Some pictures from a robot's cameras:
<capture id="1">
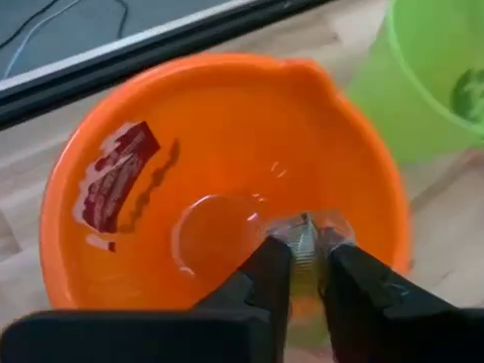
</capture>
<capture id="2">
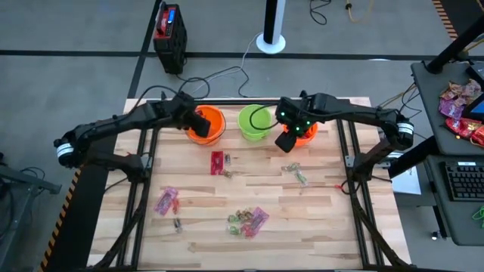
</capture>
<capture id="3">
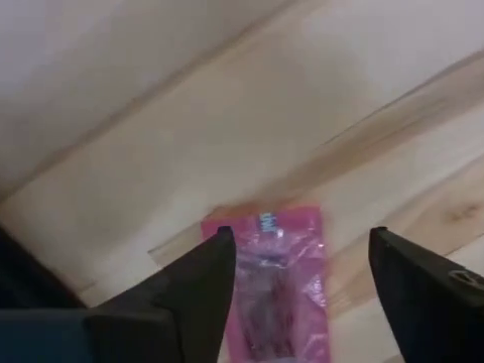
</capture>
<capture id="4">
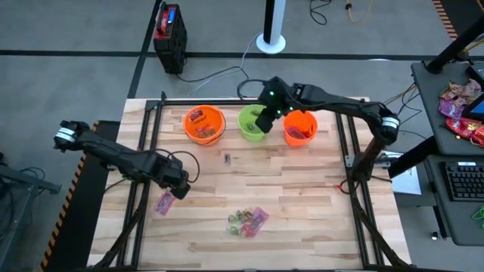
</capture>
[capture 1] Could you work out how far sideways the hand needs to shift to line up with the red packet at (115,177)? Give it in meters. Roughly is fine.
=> left 0.09
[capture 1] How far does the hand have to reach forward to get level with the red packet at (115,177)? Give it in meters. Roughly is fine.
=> 0.07
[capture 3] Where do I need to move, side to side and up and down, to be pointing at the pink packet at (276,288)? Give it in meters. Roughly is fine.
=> left 0.01, then down 0.05
